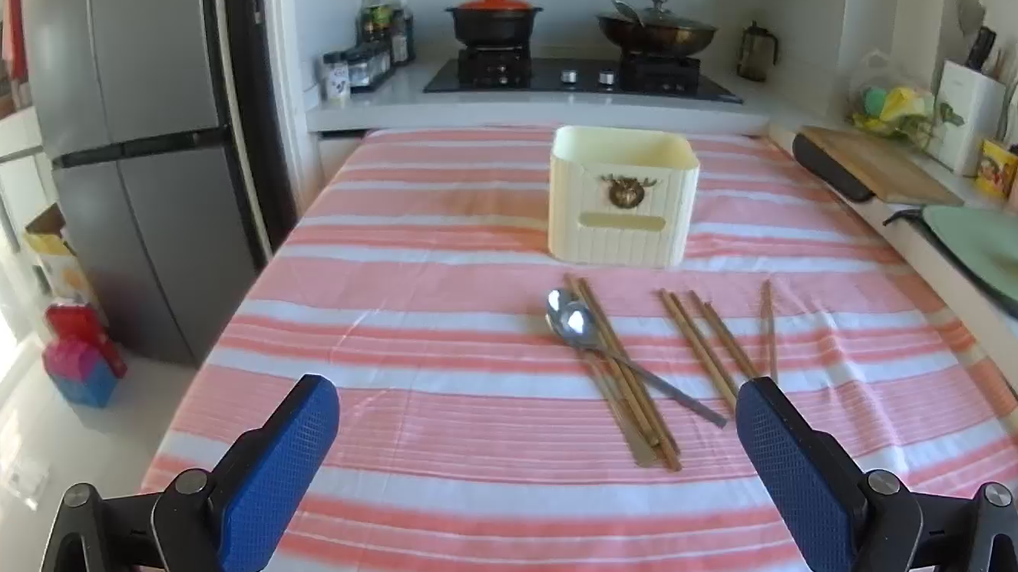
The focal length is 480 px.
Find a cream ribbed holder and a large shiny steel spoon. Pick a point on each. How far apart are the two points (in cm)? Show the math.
Cream ribbed holder: pixel (622, 192), depth ≈ 49.1 cm
Large shiny steel spoon: pixel (570, 320), depth ≈ 41.8 cm
Difference in the image plane ≈ 13.6 cm
Depth difference = 49.1 - 41.8 = 7.3 cm
Straight-line distance = sqrt(difference in the image plane^2 + depth difference^2) = sqrt(13.6^2 + 7.3^2) = 15.4 cm
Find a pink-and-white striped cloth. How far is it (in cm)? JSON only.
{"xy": [477, 521], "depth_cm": 27.6}
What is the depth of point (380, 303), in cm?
47.3
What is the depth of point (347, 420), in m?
0.34
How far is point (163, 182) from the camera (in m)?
0.91
